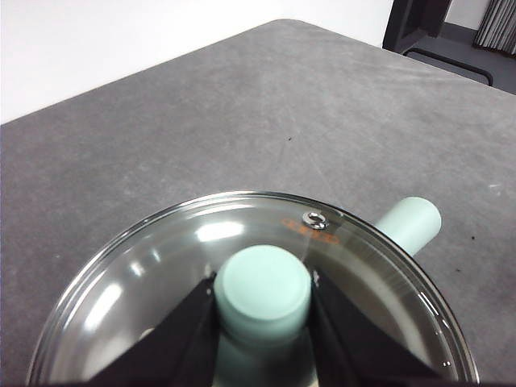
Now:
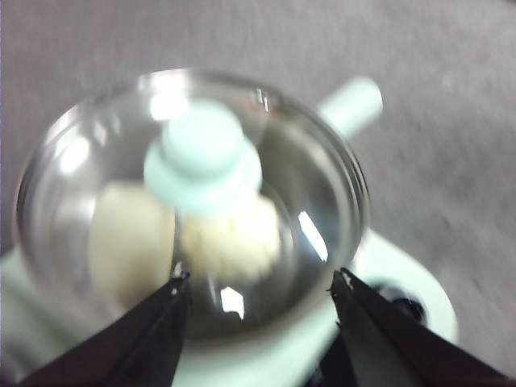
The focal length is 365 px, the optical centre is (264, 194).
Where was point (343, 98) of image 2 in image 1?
[398, 219]
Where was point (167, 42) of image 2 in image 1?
[208, 152]
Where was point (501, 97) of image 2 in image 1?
out of view
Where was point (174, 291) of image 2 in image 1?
on the gripper
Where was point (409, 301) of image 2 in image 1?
out of view
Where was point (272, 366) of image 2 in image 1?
out of view
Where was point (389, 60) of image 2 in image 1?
[429, 166]
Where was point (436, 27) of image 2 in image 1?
[473, 133]
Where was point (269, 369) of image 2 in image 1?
out of view
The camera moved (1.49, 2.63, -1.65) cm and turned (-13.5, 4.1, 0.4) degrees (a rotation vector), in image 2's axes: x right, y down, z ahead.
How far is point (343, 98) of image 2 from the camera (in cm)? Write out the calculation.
Match in image 1: (398, 219)
Lens distortion: small
Corrected for the turn = (398, 219) rotated by (13.5, -4.1, -0.4) degrees = (370, 132)
Disparity in y = 132 - 98 = 34 px
Pixels from centre = 132 - 194 = -62 px
Depth = (focal length × move down - pixels from centre × move ahead) / disparity = (365 × 2.63 - (-62) × (-1.65)) / 34 = (959.95 - 102.3) / 34 = 857.65 / 34 = 25.2 cm
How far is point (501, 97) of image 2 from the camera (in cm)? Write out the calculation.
Match in image 1: out of view, so can't triangulate
Depth by eye ≈ 46.5 cm
